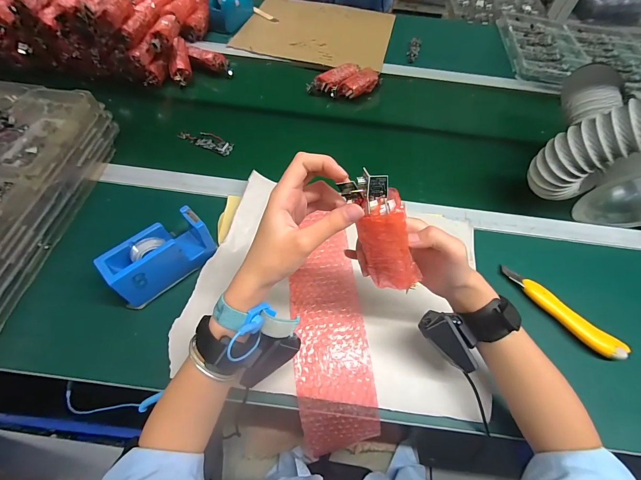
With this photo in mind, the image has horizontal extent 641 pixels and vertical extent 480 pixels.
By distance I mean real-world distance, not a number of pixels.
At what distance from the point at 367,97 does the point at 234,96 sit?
1.074 feet

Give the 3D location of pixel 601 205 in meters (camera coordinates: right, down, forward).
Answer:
(0.477, -0.058, 0.520)

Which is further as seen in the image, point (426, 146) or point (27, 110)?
point (426, 146)

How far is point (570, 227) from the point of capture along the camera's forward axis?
549mm

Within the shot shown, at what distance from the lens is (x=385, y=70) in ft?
2.47

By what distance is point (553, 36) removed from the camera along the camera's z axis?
2.854ft

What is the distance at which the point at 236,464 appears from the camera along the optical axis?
1.697ft

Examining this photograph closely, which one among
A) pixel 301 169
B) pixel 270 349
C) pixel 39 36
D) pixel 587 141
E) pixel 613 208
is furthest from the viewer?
pixel 39 36

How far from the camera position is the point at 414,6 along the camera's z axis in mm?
2279

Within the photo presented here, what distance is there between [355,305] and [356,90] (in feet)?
1.66

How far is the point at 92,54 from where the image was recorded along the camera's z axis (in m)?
0.66

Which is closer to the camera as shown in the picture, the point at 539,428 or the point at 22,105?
the point at 539,428

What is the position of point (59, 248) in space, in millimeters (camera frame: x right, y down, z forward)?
(-387, 12, 453)

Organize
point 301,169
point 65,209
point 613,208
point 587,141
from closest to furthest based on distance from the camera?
point 301,169, point 587,141, point 65,209, point 613,208

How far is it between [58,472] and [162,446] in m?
0.57

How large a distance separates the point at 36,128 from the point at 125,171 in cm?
13.7

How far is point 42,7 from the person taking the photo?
0.62 metres

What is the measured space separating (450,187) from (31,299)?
2.471 ft

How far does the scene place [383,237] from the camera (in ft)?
0.82

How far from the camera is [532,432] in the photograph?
0.31 m

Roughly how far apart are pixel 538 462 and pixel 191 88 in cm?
89.6

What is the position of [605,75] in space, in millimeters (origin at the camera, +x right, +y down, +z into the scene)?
(458, -264, 491)

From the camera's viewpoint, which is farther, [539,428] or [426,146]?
[426,146]
